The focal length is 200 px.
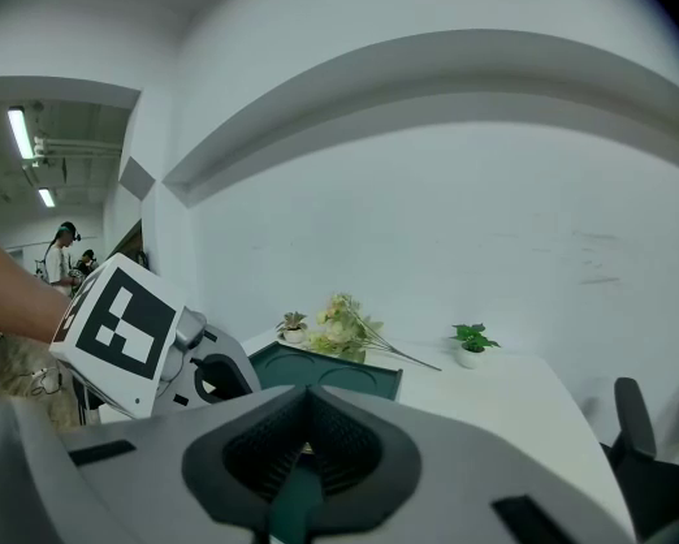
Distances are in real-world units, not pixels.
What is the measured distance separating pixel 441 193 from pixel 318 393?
19.79 inches

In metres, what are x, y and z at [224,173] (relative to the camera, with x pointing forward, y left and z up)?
(0.752, 0.499, 0.454)

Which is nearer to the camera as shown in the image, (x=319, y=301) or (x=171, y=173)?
(x=319, y=301)

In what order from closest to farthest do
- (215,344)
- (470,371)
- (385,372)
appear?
(215,344) → (385,372) → (470,371)

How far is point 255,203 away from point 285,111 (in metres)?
0.34

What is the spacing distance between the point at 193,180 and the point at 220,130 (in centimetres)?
50.1

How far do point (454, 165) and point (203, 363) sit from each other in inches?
23.27

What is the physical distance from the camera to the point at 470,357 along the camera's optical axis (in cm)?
36.1

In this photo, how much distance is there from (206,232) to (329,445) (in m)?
1.06

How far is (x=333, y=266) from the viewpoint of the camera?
58.0 centimetres

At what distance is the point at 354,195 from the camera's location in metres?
0.53

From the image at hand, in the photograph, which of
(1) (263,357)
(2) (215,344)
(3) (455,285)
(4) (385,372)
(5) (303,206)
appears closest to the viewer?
(2) (215,344)

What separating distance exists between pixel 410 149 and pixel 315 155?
0.909 feet

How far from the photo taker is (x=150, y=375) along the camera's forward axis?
0.07 meters

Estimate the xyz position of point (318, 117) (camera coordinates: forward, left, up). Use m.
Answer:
(0.546, 0.054, 0.491)

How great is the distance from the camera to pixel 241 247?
74.6 cm

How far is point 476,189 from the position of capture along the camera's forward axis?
1.336 ft

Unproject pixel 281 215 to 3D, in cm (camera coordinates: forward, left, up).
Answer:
(64.1, 19.2, 19.5)

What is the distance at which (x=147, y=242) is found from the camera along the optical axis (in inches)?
33.88

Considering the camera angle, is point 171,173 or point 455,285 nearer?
point 455,285

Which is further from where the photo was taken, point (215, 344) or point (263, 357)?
point (263, 357)

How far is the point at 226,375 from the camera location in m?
0.16

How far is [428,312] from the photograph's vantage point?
481mm
